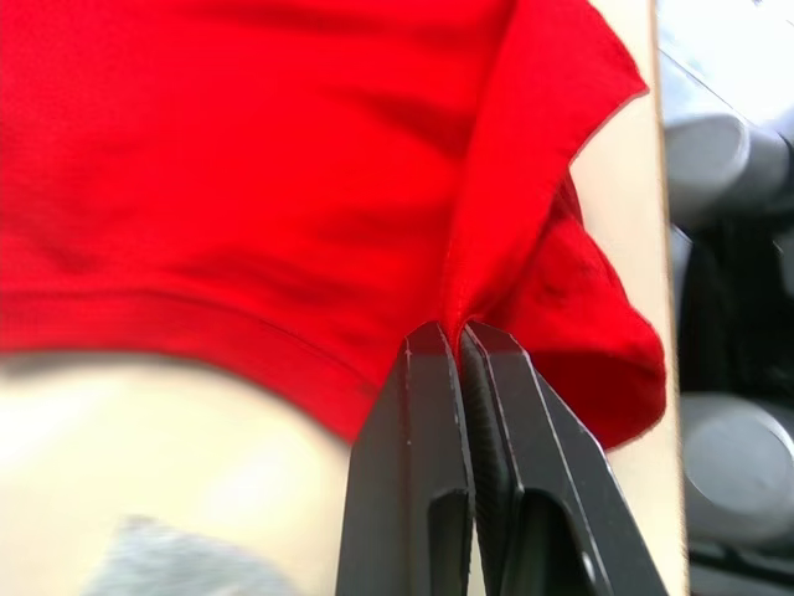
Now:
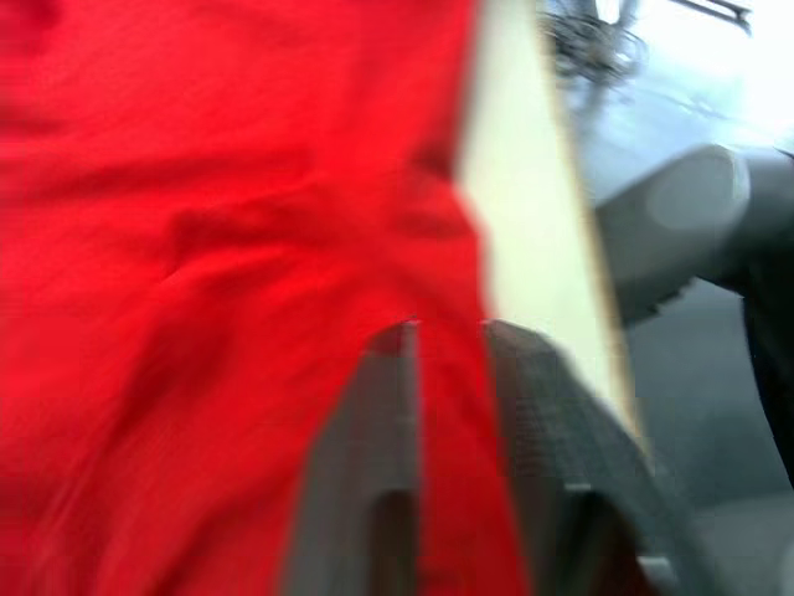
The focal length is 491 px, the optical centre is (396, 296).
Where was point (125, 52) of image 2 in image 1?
out of view
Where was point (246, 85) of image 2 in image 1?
out of view
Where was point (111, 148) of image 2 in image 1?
out of view
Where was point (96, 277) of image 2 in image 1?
[282, 96]
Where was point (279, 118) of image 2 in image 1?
out of view
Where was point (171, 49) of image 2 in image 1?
out of view
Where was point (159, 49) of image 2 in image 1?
out of view
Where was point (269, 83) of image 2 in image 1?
out of view
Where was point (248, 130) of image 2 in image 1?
out of view
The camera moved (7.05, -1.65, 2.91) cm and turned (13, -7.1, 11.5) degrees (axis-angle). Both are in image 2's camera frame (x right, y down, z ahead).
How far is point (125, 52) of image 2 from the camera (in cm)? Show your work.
Same point in image 1: out of view, so can't triangulate
Estimated depth ≈ 22.6 cm
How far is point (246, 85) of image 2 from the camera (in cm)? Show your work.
Same point in image 1: out of view, so can't triangulate
Estimated depth ≈ 20.8 cm
